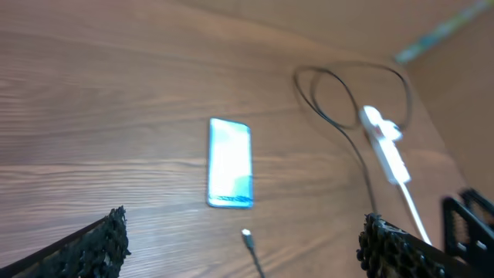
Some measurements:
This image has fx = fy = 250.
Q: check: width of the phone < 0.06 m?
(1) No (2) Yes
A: 1
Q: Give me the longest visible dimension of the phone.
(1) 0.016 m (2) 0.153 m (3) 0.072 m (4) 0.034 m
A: 2
